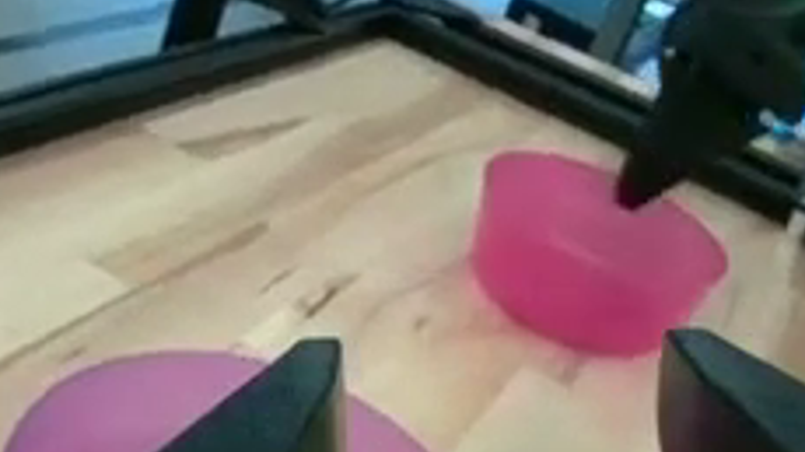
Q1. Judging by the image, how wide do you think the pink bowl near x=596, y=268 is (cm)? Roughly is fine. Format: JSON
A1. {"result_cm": 10}

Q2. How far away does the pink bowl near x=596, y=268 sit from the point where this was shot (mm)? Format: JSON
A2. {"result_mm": 480}

